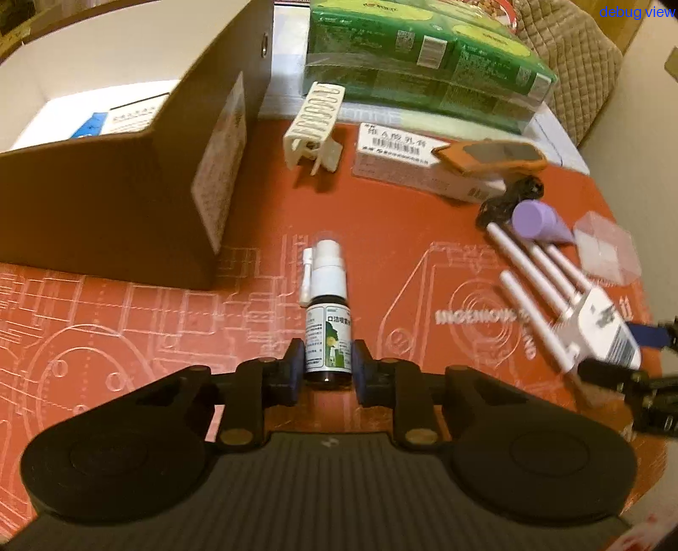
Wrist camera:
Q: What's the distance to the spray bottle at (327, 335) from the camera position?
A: approx. 148 mm
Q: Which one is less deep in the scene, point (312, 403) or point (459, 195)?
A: point (312, 403)
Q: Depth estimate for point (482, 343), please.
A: approx. 188 mm
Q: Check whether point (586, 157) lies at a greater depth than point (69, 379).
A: yes
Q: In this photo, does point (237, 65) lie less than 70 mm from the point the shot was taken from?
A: no
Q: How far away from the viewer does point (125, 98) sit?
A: approx. 260 mm
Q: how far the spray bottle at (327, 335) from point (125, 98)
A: approx. 338 mm
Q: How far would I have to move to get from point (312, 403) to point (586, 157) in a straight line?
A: approx. 1044 mm
